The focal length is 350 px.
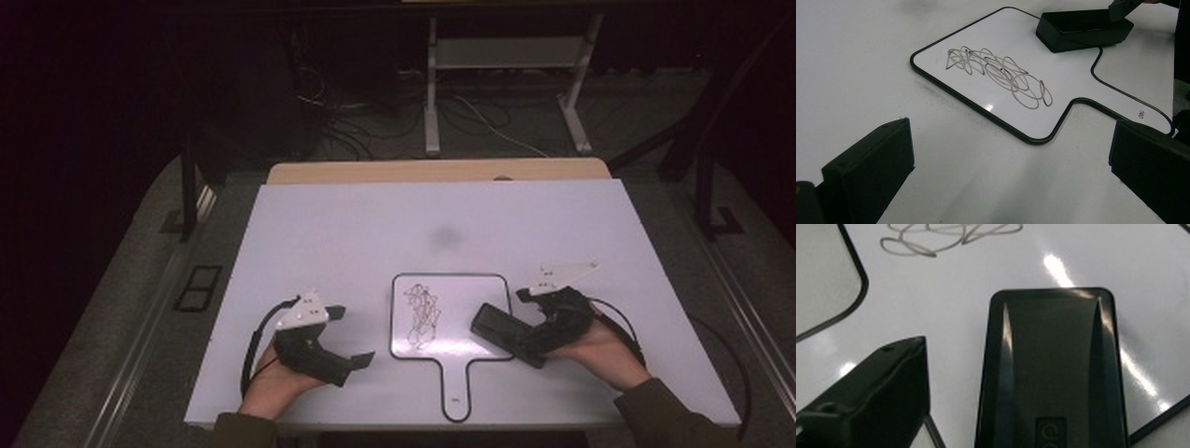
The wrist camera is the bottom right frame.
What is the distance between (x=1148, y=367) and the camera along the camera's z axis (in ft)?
0.471

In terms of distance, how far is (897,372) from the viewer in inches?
3.23

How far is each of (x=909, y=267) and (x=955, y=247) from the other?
0.086ft

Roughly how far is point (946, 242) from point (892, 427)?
0.448 feet

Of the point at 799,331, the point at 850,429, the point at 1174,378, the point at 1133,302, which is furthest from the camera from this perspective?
the point at 799,331

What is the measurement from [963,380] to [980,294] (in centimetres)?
4.5

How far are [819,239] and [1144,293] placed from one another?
18.7 centimetres

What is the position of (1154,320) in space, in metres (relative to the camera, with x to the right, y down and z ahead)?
(0.074, -0.007, 0.153)

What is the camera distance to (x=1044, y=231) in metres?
0.189

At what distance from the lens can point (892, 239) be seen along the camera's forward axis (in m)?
0.205

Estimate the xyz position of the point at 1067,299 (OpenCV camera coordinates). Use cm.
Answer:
(2.9, -1.4, 13.3)

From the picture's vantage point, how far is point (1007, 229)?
195 millimetres

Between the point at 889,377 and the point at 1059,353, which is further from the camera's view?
the point at 1059,353

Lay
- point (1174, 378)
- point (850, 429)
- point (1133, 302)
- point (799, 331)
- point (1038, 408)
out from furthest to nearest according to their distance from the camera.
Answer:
point (799, 331) > point (1133, 302) > point (1174, 378) > point (1038, 408) > point (850, 429)

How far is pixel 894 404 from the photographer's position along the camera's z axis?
81mm

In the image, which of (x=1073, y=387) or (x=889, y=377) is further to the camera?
(x=1073, y=387)

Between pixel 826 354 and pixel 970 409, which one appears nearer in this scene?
pixel 970 409

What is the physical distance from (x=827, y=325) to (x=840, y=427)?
13.2 cm

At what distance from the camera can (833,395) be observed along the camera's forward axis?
7.3 cm

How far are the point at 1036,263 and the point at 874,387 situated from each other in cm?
12.4

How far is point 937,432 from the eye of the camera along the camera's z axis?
0.148 metres

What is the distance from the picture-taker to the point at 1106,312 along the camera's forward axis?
12.8cm

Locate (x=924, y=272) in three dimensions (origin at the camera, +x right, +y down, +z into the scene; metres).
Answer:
(-0.035, -0.034, 0.190)
